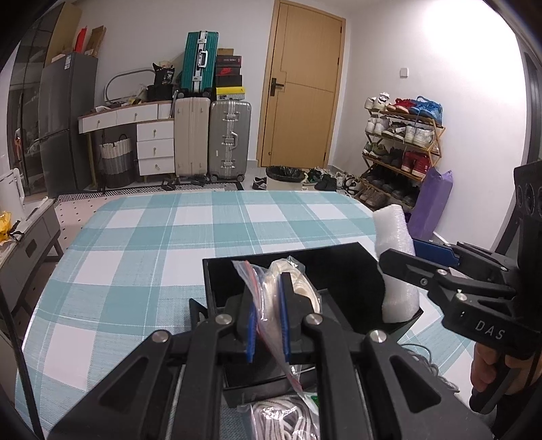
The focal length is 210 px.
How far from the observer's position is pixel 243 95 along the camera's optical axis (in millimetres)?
1575

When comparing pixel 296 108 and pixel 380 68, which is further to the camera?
pixel 296 108

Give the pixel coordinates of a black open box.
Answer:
[237,271]

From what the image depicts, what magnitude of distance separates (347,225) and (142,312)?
408 millimetres

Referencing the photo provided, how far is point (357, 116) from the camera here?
1.948 m

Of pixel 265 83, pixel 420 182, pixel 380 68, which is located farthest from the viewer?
pixel 265 83

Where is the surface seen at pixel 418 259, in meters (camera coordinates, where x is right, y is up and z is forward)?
(0.102, -0.024, 0.115)

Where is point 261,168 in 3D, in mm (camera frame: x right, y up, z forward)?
(-103, 652, 2325)

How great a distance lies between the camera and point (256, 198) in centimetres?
49.9

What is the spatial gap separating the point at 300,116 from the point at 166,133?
1.500 m

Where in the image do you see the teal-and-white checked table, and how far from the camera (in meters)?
(169,237), 0.321 meters

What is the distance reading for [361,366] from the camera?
63 millimetres

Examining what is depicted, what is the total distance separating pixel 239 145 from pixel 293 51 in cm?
134.6

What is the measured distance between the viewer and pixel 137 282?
0.741 ft

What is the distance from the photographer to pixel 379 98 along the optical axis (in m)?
1.296

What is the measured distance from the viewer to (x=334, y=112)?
221.0 centimetres

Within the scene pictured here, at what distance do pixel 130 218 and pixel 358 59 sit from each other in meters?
2.658

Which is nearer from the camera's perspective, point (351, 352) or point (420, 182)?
point (351, 352)

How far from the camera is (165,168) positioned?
5.391 feet
